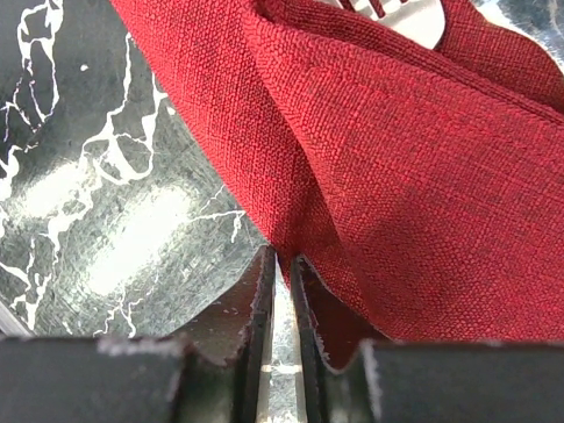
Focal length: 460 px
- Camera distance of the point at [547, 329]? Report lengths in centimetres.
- Around 11.3 centimetres.
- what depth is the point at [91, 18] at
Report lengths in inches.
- Around 6.1 inches.
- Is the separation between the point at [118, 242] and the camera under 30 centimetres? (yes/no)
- Yes.
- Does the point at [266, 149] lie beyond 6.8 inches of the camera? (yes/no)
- No.
